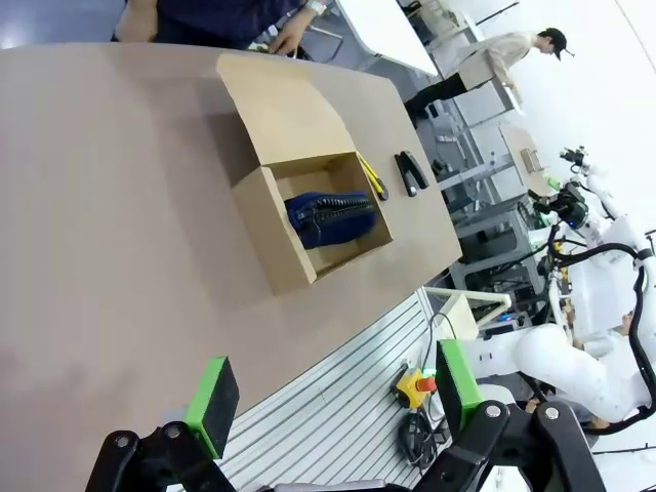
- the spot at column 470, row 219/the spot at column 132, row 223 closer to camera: the spot at column 132, row 223
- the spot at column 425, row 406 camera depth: 941 mm
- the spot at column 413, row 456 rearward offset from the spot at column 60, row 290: 494 mm
